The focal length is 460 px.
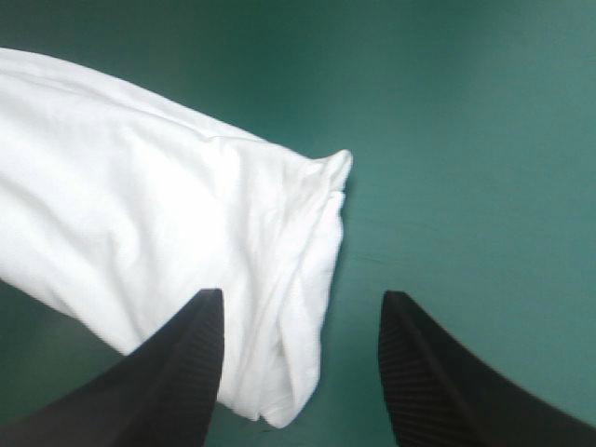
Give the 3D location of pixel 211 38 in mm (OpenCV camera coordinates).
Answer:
(-66, -126, 356)

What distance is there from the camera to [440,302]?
28.2cm

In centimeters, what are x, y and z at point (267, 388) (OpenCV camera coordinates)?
(-1.8, 11.2, 27.6)

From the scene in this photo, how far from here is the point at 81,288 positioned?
310 millimetres

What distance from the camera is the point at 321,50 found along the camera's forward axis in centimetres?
33.7

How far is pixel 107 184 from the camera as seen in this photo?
330mm

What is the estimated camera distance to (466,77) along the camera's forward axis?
0.32 metres

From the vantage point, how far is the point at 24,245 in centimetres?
31.9

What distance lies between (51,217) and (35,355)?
9.2 cm

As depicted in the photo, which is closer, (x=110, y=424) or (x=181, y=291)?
(x=110, y=424)

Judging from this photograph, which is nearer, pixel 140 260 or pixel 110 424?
pixel 110 424

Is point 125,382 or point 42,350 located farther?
point 42,350

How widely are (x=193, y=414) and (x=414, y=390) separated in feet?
0.15

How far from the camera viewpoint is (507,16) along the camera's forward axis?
1.064 feet

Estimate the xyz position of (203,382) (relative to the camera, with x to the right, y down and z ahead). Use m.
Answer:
(-0.020, 0.039, 0.100)

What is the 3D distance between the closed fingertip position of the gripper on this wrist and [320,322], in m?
0.17

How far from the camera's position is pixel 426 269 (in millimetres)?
288

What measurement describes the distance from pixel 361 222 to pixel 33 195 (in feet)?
0.77

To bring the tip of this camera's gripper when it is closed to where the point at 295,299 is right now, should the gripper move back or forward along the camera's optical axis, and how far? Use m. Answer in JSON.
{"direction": "forward", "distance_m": 0.166}

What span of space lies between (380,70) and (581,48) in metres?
0.13

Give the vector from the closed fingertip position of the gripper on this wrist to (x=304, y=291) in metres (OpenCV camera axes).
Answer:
(0.003, 0.024, 0.168)

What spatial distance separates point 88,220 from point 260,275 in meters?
0.13

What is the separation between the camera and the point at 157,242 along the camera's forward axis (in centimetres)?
31.5

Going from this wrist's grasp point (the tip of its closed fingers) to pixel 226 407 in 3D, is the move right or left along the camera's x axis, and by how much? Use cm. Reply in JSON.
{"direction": "left", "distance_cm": 4.4}

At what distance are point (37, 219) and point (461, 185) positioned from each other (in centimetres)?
29.1
